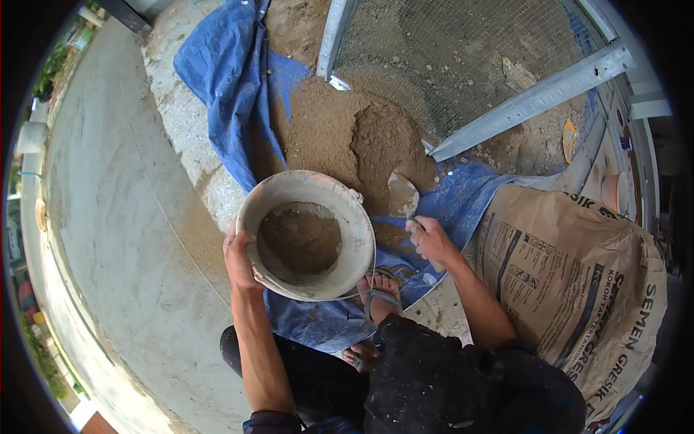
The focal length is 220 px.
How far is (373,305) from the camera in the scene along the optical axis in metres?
0.54

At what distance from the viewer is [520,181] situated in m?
0.56

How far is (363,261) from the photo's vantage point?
419 millimetres

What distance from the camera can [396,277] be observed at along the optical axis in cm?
58.9

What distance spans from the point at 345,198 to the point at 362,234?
0.08m

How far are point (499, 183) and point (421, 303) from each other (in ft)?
1.36

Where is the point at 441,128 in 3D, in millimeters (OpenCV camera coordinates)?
(219, -219, 457)

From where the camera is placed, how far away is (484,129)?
1.135ft

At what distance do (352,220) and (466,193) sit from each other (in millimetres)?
344

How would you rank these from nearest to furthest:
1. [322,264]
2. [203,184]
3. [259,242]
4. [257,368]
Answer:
[257,368]
[259,242]
[322,264]
[203,184]

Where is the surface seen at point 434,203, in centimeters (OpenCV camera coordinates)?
(22.8, -5.0, 55.9)

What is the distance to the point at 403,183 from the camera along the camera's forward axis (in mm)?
522

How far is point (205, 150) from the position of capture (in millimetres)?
530

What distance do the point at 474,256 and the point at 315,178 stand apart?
513 millimetres

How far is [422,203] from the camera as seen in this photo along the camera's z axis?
0.56 metres

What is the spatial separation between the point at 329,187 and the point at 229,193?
0.30 meters

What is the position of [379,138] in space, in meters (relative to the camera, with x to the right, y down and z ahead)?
(0.071, -0.189, 0.475)

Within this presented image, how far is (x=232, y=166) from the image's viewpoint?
42.7 cm

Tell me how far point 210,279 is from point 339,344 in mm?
445

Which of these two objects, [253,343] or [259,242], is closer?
[253,343]

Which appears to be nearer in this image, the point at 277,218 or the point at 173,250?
the point at 277,218

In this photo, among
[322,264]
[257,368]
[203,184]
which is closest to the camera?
[257,368]

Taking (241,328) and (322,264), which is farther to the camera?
(322,264)
